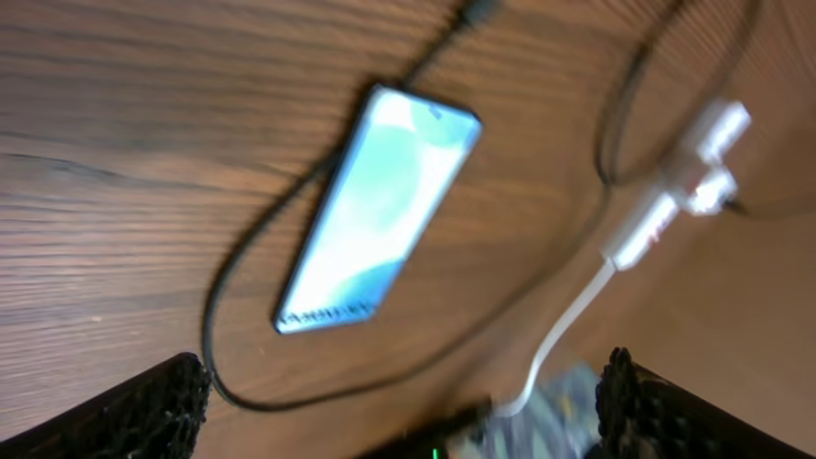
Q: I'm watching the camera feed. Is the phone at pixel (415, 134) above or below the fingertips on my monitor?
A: Above.
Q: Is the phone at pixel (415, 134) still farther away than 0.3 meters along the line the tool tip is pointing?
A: No.
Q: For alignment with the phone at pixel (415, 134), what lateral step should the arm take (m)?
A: Right 0.003 meters.
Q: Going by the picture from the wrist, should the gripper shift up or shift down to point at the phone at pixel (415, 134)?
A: Up.
